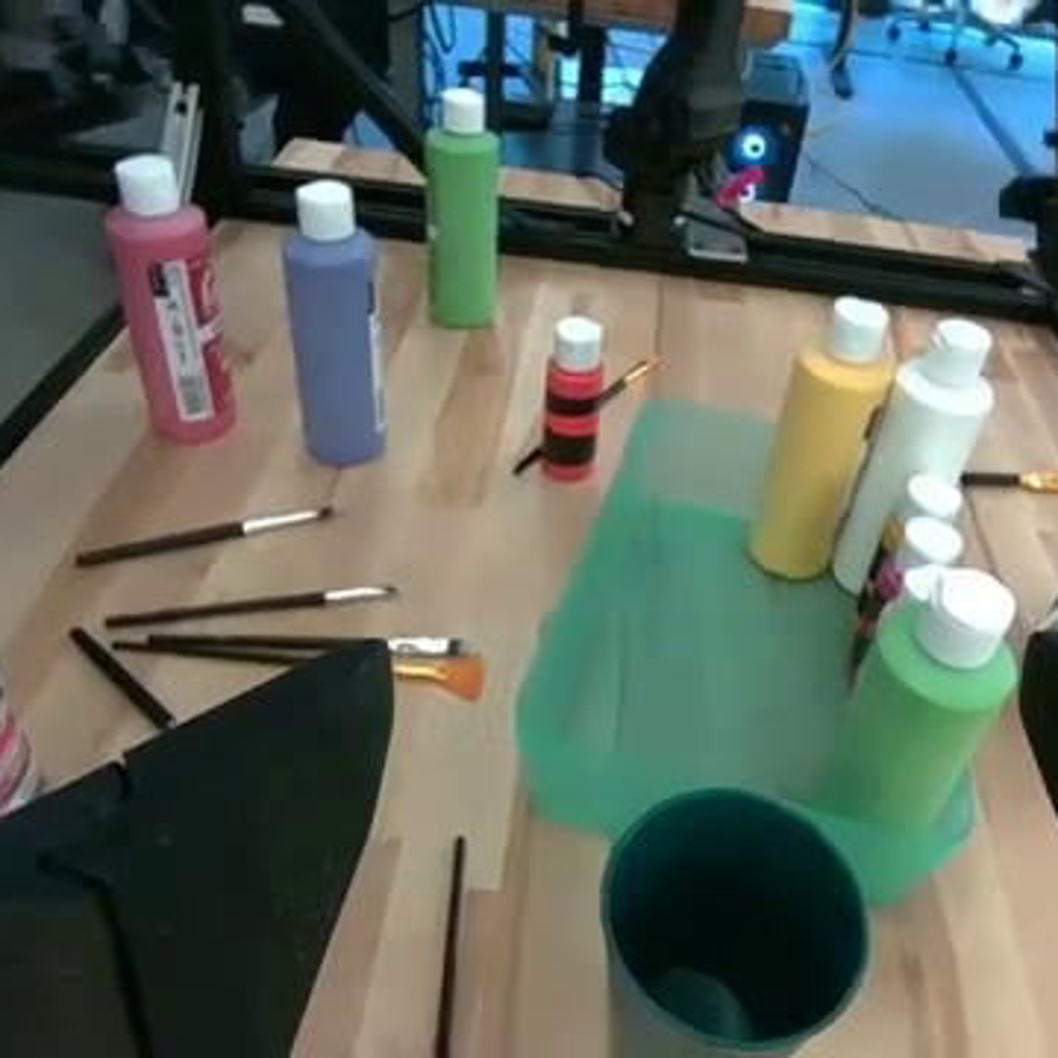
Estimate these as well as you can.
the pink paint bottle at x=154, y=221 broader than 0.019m Yes
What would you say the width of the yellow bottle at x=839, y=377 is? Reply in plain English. The real width of the yellow bottle at x=839, y=377 is roughly 0.041m.
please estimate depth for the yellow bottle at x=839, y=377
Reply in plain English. The distance from the camera to the yellow bottle at x=839, y=377 is 0.461m.
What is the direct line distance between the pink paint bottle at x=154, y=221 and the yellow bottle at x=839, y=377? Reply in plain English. The pink paint bottle at x=154, y=221 and the yellow bottle at x=839, y=377 are 0.362m apart.
